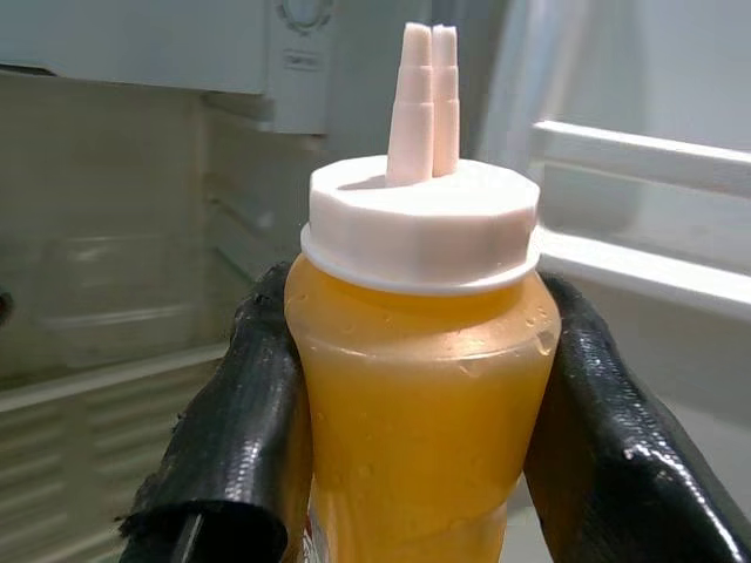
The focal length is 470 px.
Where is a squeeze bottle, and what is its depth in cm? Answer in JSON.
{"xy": [424, 321], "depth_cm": 5.9}
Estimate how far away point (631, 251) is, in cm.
18.8
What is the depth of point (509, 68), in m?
0.19
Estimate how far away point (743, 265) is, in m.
0.18
